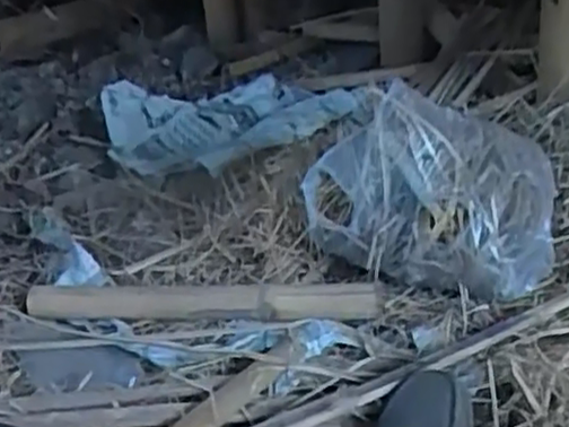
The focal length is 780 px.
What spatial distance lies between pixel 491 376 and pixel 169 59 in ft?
4.17

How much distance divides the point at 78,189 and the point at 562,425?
0.90 metres

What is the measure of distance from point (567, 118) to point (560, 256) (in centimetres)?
29.3

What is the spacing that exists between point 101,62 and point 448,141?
1380 mm

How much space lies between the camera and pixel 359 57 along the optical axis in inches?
73.27

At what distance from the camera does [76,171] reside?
1386 millimetres

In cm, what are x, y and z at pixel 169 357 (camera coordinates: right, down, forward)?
(-13.2, 16.6, 89.8)

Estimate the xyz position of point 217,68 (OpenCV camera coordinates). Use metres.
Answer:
(-0.156, -0.337, 1.808)

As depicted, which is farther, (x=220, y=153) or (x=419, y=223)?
(x=220, y=153)

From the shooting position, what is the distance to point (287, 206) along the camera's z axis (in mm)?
1000

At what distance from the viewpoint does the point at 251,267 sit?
103.8 centimetres

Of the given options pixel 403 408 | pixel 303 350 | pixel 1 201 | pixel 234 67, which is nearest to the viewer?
pixel 403 408

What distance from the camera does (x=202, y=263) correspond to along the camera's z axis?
1.08m

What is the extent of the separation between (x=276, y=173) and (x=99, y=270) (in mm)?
279

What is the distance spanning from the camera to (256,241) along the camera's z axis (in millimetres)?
1006

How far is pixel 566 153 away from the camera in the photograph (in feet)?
3.60

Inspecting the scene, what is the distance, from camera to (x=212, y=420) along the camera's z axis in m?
0.75

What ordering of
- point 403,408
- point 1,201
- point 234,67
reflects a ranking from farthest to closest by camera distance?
point 234,67 → point 1,201 → point 403,408

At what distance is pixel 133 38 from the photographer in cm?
192.7

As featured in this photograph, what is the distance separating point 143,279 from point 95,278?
6.4 cm

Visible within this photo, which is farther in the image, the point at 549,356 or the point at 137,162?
the point at 137,162

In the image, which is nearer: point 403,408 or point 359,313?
point 403,408

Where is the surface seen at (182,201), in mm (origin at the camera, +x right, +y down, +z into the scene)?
(-162, -19, 1235)
